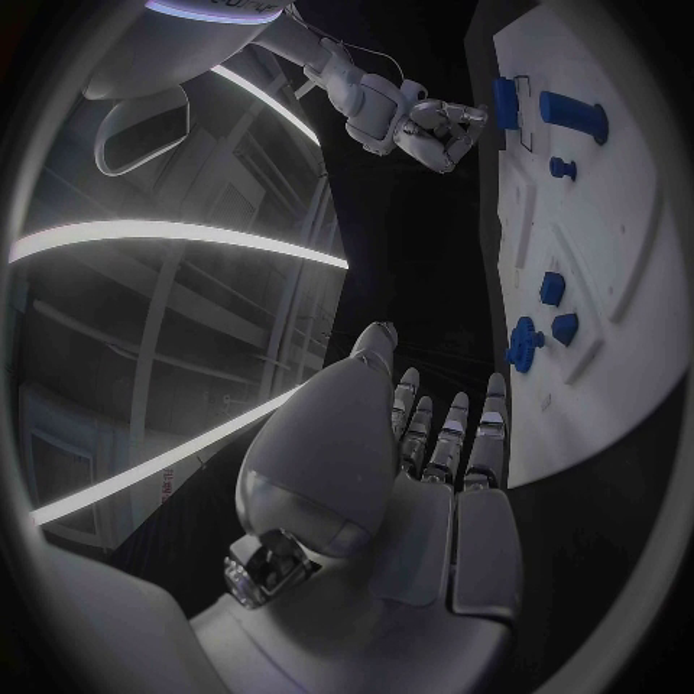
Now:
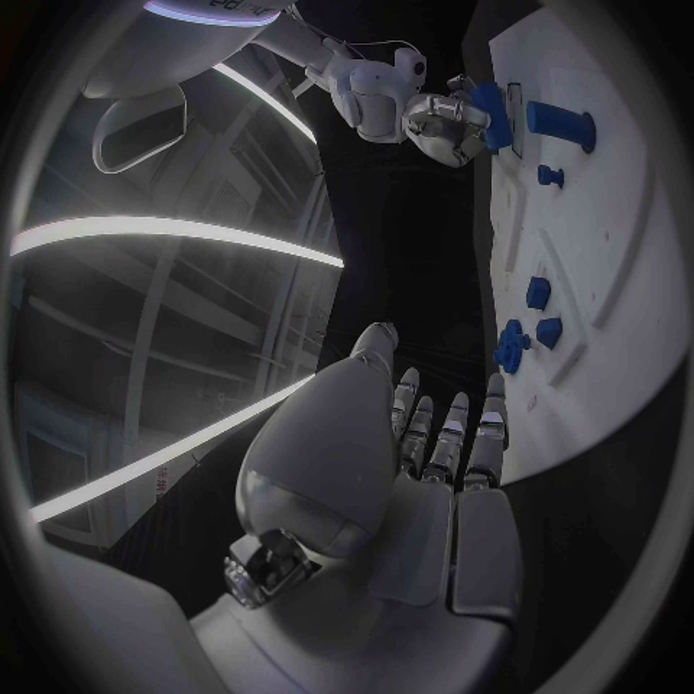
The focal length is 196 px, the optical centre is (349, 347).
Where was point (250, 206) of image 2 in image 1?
[254, 208]
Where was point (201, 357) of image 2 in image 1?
[206, 360]
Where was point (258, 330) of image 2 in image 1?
[263, 332]
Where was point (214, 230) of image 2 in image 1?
[218, 233]
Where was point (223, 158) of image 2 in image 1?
[226, 161]
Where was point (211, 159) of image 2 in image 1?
[215, 163]
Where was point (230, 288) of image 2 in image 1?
[235, 290]
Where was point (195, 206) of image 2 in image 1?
[199, 209]
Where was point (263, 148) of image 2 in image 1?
[266, 150]
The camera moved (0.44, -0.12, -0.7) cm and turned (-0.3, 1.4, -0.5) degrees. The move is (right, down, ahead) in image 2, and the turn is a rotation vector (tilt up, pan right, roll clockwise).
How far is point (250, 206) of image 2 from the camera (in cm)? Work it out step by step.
Same point in image 1: (254, 208)
Lens distortion: too large to triangulate
Estimated depth ≈ 214.4 cm
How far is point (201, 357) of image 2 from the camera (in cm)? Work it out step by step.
Same point in image 1: (206, 360)
Lens distortion: too large to triangulate
Estimated depth ≈ 188.0 cm
